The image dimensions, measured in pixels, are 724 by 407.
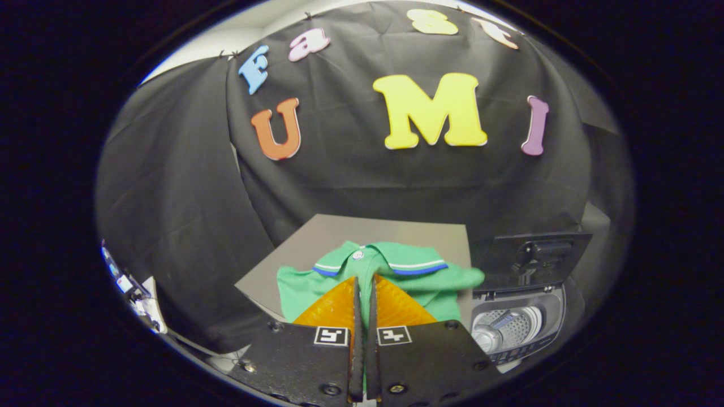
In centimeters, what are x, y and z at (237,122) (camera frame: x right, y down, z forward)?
(-67.0, -49.2, 65.6)

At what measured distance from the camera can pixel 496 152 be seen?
52.0cm

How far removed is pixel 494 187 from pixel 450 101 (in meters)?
0.42

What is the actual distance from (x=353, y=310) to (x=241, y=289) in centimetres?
27.8

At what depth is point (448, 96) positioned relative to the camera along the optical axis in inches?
17.48

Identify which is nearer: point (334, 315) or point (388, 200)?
point (334, 315)

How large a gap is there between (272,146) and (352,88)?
45.7 cm

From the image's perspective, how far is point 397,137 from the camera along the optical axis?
576mm

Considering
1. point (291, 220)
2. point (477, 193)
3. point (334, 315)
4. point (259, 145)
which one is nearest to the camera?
point (334, 315)

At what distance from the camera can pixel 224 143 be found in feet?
2.17

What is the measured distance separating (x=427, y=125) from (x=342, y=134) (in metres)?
0.30

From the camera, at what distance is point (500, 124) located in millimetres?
450

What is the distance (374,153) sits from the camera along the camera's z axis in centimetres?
63.6

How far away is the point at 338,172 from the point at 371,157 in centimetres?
15.6

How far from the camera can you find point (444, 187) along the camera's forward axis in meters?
0.66

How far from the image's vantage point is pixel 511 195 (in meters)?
0.60

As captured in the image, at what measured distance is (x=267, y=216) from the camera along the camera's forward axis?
943 millimetres

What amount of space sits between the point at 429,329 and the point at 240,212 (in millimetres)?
1013

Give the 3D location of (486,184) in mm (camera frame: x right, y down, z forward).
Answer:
(474, -98, 610)

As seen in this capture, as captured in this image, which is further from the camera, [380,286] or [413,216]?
[413,216]

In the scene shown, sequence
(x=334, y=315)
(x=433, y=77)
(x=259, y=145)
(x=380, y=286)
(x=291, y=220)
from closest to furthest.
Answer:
(x=334, y=315) < (x=380, y=286) < (x=433, y=77) < (x=259, y=145) < (x=291, y=220)

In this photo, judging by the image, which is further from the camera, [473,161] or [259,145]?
[259,145]

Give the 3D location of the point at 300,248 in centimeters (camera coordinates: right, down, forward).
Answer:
(-13.5, 9.8, 34.1)
